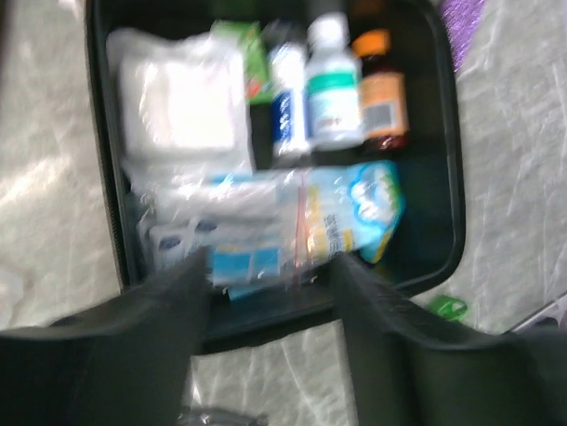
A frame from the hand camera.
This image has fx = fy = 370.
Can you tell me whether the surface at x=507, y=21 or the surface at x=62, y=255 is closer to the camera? The surface at x=62, y=255.
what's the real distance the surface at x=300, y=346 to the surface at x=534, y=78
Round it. Roughly 45 centimetres.
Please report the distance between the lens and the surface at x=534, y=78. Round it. Roughly 47 centimetres.
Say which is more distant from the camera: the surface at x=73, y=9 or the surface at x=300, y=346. The surface at x=300, y=346.
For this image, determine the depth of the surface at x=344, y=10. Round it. Roughly 28 centimetres.
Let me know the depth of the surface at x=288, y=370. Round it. Roughly 32 centimetres.
